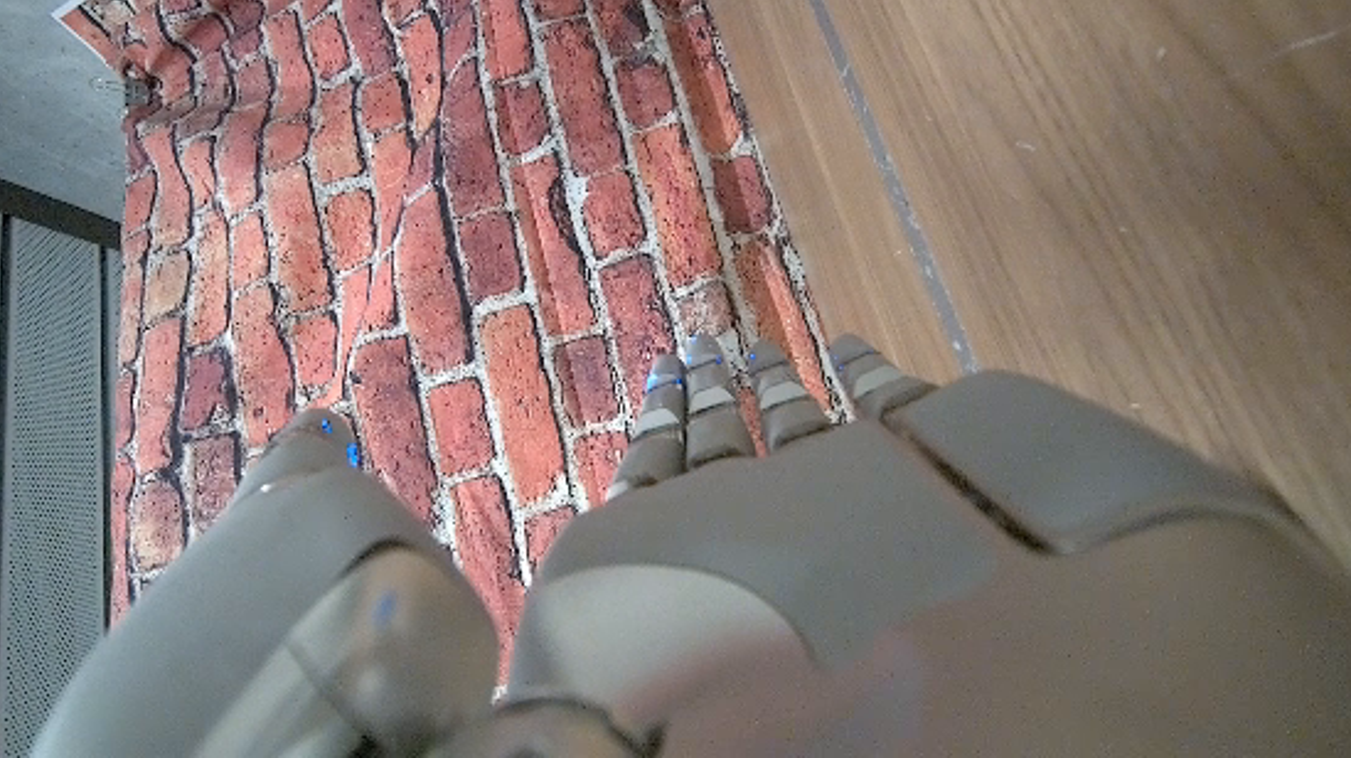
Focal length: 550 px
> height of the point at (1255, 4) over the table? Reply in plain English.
It's 0.0 centimeters up.
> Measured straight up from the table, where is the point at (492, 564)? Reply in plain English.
Its height is 37.6 centimeters.
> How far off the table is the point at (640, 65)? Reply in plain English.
Its height is 9.6 centimeters.
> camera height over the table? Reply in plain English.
The camera is at 12.4 centimeters.
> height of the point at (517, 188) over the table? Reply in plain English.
It's 26.3 centimeters up.
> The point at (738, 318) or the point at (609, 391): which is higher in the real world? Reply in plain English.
The point at (609, 391) is higher.
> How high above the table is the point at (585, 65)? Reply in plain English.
It's 15.6 centimeters up.
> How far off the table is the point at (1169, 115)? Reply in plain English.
It's 0.0 centimeters up.
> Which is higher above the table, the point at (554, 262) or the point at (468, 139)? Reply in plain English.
The point at (468, 139) is higher.
